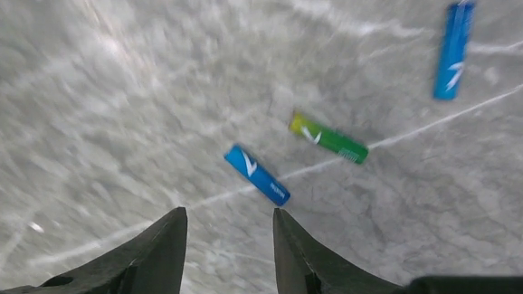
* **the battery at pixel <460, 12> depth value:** 15.7 centimeters
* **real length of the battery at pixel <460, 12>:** 4.3 centimeters
